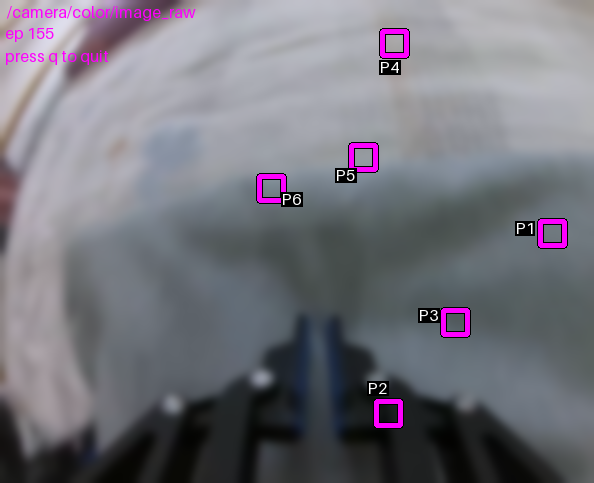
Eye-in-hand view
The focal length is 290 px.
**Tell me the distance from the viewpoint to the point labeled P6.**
13.6 cm.

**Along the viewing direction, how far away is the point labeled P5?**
12.6 cm.

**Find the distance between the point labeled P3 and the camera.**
9.3 cm.

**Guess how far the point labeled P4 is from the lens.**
14.0 cm.

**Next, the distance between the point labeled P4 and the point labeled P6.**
12.4 cm.

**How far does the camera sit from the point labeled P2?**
5.9 cm.

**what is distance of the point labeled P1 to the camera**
8.4 cm.

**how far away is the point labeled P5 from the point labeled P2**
10.6 cm.

